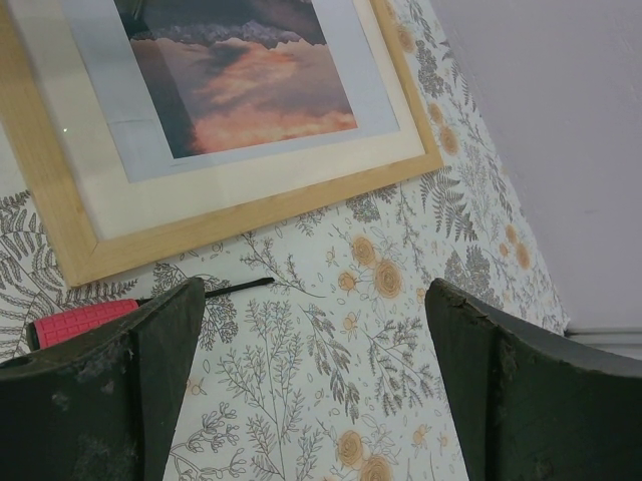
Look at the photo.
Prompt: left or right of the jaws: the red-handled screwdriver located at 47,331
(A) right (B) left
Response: (B)

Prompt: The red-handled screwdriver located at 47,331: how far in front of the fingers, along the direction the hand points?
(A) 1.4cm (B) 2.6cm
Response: (A)

